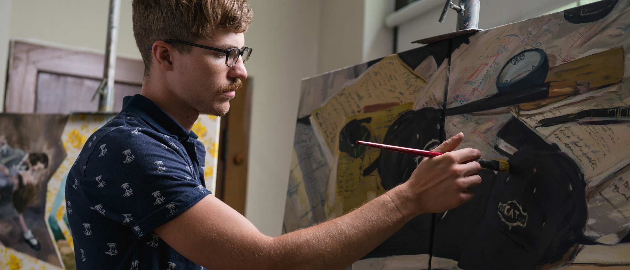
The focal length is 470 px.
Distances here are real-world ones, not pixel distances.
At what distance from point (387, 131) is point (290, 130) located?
5.67 ft

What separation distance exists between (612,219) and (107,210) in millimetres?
871

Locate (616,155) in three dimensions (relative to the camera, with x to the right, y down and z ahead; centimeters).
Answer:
(50, 3, 78)

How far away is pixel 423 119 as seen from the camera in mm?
1121

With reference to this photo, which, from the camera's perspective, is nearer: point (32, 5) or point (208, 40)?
point (208, 40)

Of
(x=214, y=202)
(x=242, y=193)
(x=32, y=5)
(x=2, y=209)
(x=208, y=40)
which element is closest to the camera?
(x=214, y=202)

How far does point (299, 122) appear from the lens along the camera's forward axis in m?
1.61

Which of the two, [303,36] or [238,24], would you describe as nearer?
[238,24]

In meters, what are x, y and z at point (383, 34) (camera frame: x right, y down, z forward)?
(0.35, -0.52, 2.41)

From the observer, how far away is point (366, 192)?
4.17 ft

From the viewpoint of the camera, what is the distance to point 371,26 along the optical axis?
2385 millimetres

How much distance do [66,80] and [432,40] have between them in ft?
6.80

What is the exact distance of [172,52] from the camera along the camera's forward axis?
3.27ft

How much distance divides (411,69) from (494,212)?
41 centimetres

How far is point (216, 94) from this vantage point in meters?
1.01

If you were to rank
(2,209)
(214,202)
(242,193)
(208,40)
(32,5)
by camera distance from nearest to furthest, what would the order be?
(214,202) < (208,40) < (2,209) < (32,5) < (242,193)

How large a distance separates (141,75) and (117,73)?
0.41 ft

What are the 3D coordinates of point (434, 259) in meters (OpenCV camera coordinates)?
(0.27, 0.28, 1.05)

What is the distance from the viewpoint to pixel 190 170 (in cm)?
93

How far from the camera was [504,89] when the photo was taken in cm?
95

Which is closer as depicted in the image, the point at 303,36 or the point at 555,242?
the point at 555,242

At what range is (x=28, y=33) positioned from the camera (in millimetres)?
2326

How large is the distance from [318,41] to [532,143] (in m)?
2.19
